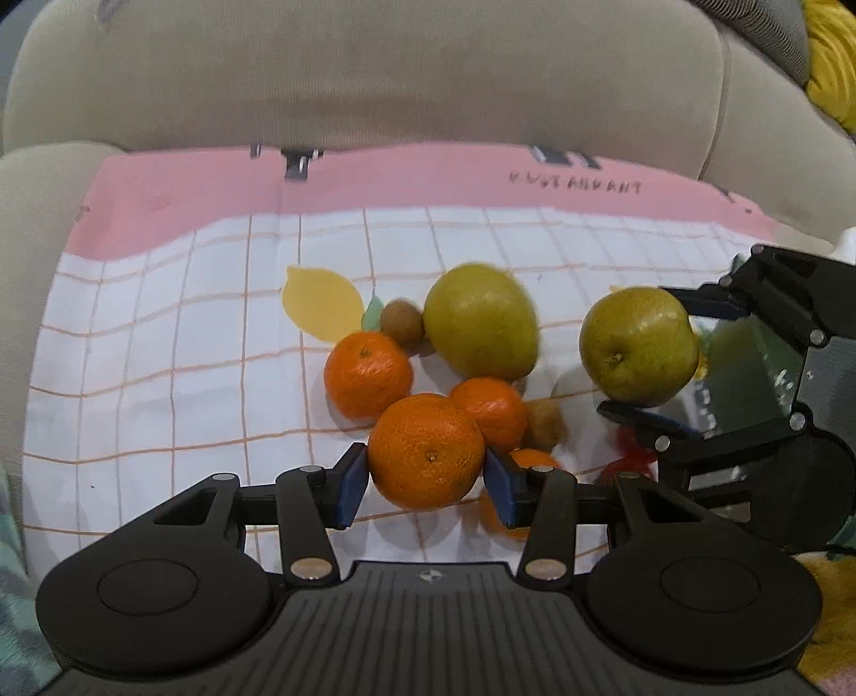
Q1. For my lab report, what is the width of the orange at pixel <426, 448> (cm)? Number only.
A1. 4.2

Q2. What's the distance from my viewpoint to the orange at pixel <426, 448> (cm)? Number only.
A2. 13.2

